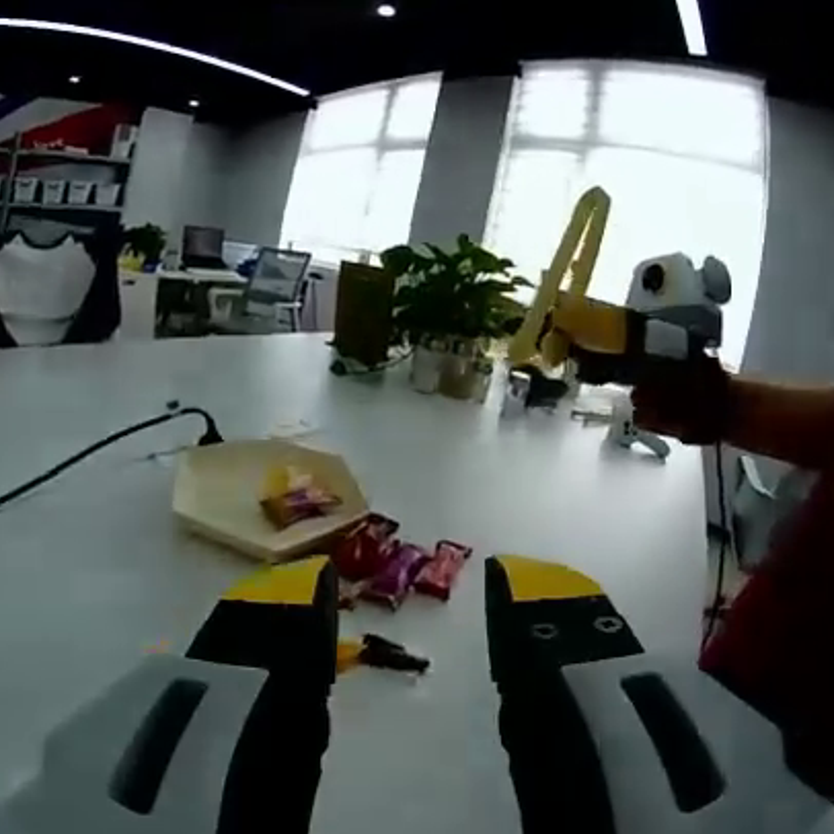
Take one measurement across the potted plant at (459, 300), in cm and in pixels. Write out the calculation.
Actual size ≈ 34.5 cm
Edges: (451, 250), (476, 392)
Size in pixels = √((476 − 451)² + (392 − 250)²) = 144 px
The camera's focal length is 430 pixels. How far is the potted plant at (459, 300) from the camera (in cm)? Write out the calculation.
Depth = focal length × actual size / size in pixels = 430 × 34.5 / 144 = 103.0 cm
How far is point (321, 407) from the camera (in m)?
0.749
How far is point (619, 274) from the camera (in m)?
2.226
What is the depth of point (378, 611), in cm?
31.2
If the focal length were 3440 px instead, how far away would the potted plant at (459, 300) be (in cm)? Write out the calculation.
Depth = focal length × actual size / size in pixels = 3440 × 34.5 / 144 = 824.2 cm
